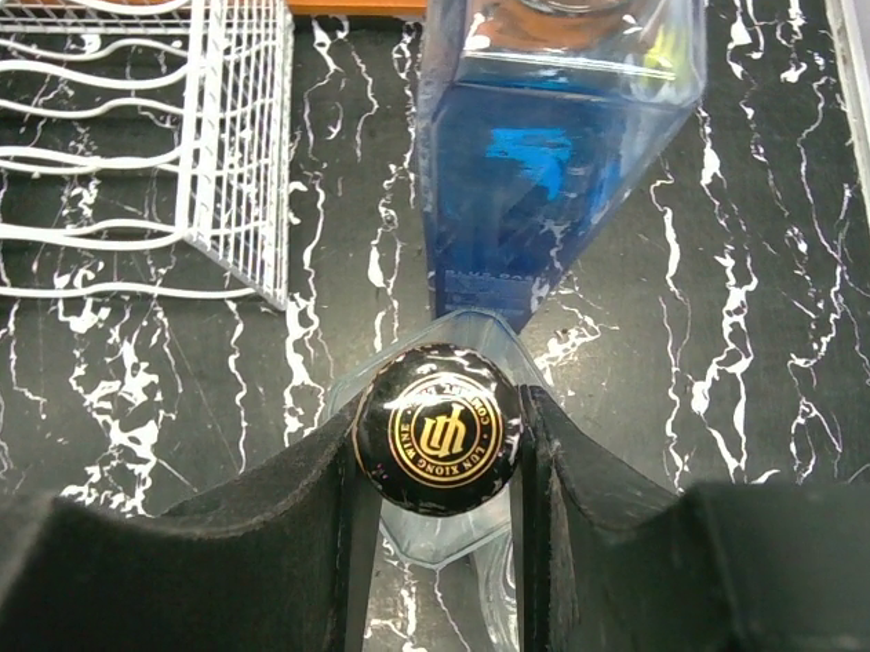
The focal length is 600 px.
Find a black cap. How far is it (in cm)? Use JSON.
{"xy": [436, 429], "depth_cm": 11.2}
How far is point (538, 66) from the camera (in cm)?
11.6
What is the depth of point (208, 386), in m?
0.365
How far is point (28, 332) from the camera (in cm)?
36.3
